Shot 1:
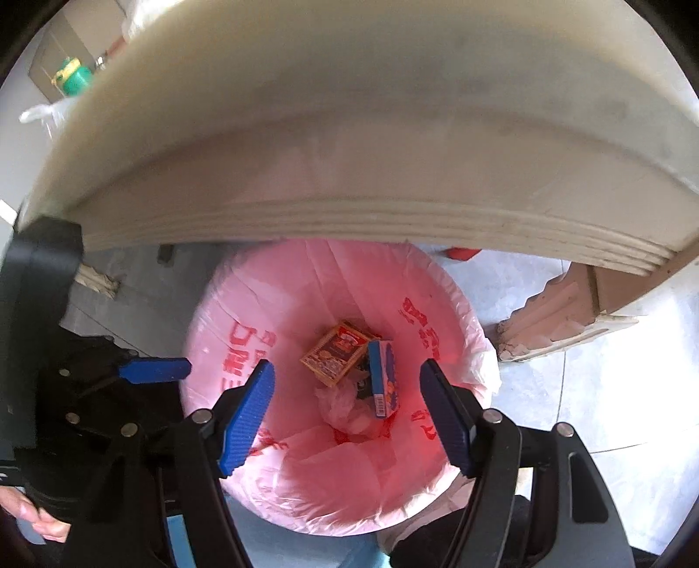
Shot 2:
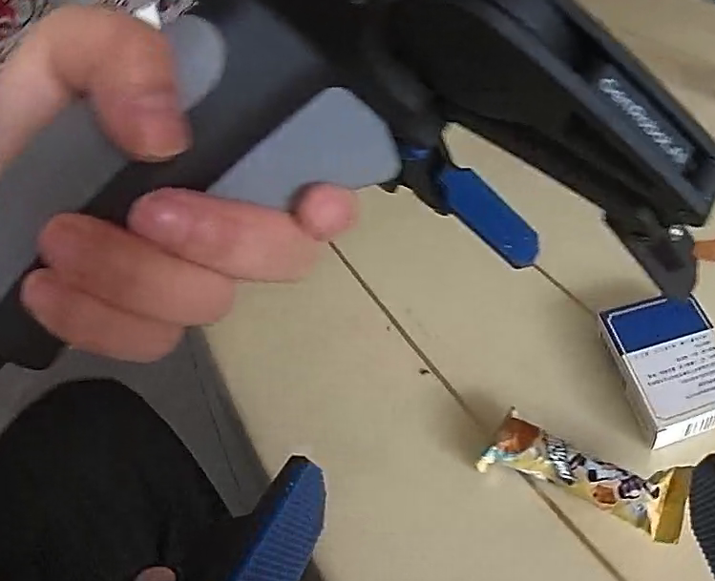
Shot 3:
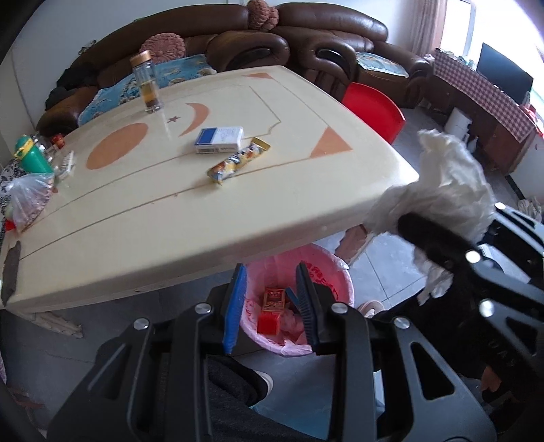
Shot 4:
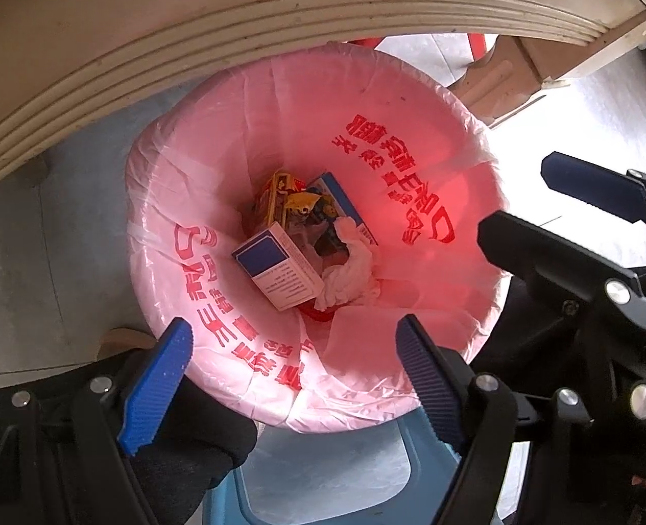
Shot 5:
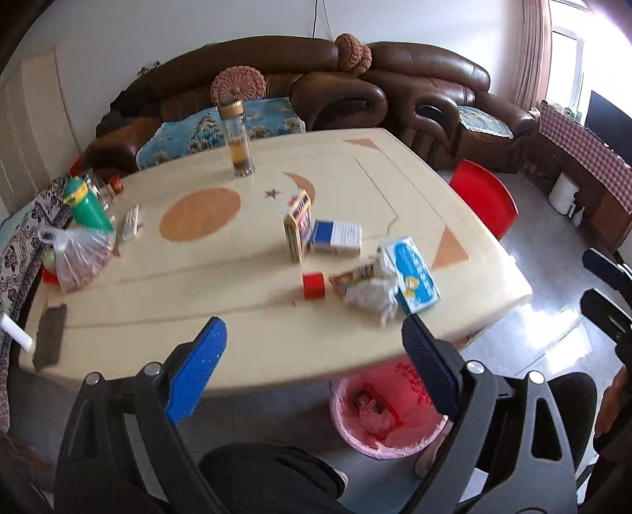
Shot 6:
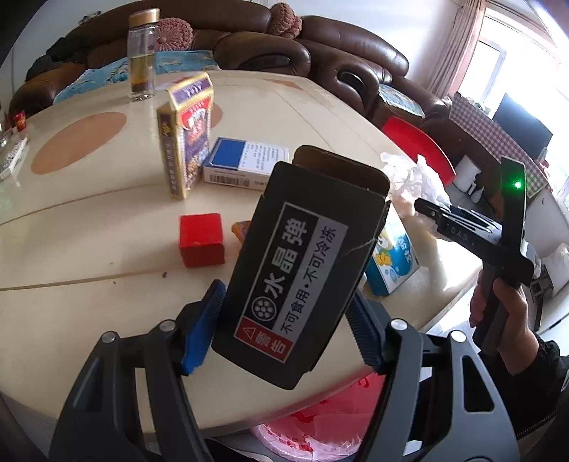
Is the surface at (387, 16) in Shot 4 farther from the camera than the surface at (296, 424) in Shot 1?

no

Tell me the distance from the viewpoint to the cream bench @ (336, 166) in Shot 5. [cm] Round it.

62 centimeters

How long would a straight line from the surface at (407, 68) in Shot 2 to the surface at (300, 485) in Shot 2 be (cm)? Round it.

9 centimeters

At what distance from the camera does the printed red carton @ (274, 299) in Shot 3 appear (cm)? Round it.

57 centimeters

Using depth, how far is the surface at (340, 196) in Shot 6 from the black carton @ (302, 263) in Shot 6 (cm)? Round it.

3 centimeters

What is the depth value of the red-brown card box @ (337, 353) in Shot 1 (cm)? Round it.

36 centimeters

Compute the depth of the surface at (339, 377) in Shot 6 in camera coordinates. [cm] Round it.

12 centimeters

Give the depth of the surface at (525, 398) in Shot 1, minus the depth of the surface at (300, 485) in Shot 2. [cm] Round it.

25 centimeters

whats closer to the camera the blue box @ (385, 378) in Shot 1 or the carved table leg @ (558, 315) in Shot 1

the carved table leg

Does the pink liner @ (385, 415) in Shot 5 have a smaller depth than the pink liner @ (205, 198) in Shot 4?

no

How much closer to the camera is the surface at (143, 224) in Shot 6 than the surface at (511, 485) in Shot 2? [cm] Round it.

12 centimeters

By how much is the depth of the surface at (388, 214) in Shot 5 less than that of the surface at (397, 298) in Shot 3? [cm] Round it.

16 centimeters

